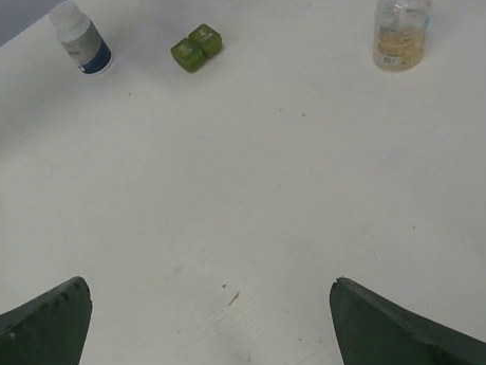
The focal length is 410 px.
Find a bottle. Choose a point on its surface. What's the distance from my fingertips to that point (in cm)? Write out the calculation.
Where the fingertips would meet: at (211, 286), depth ≈ 14.9 cm
Bottle: at (405, 4), depth ≈ 38.2 cm
Ahead = object depth − fingertip depth = 38.2 − 14.9 = 23.3 cm
Right of the fingertips ≈ 18.0 cm
Down from the fingertips ≈ -23.6 cm
Straight-line distance = √(ahead² + right² + down²) = √(23.3² + 18.0² + (-23.6)²) = 37.7 cm
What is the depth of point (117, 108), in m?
0.541
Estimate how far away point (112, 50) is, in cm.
59.9
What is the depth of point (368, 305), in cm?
11.5
